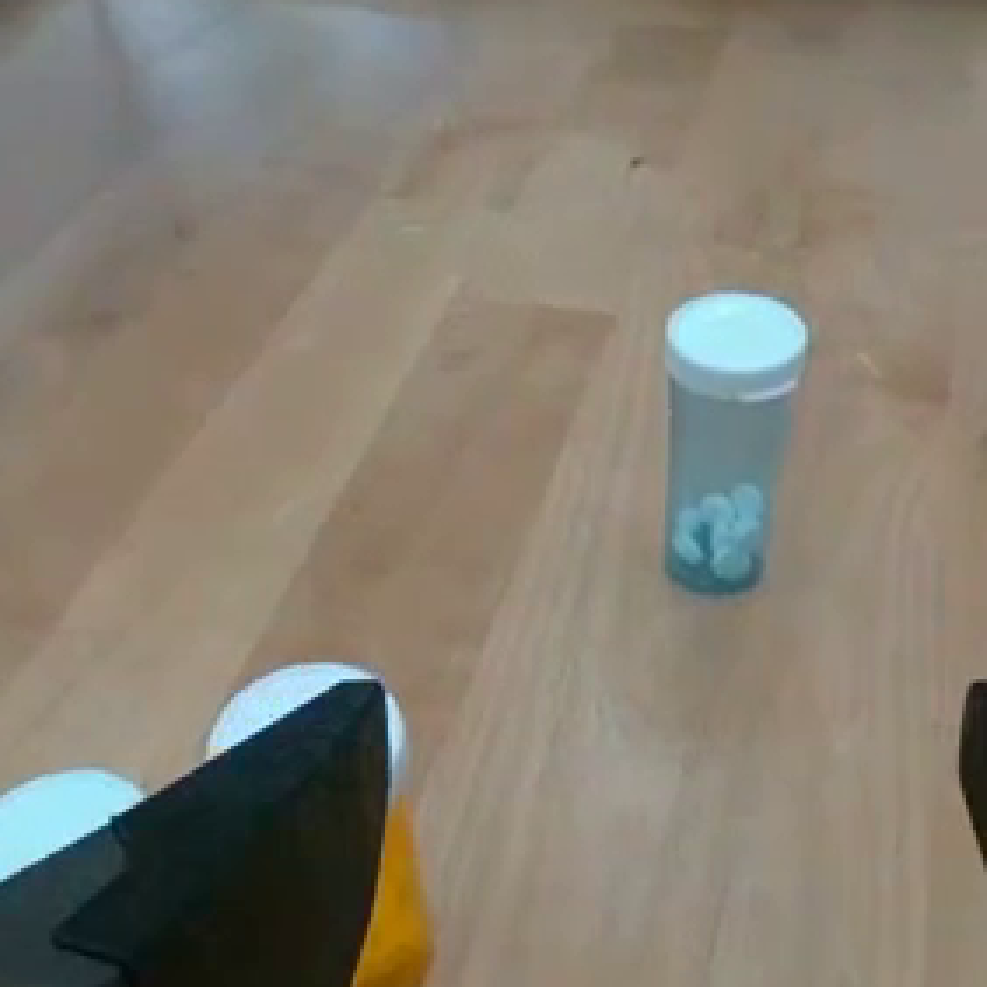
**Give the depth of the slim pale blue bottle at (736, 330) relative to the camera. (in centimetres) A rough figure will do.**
21 centimetres

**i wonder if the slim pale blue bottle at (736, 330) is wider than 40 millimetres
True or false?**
False

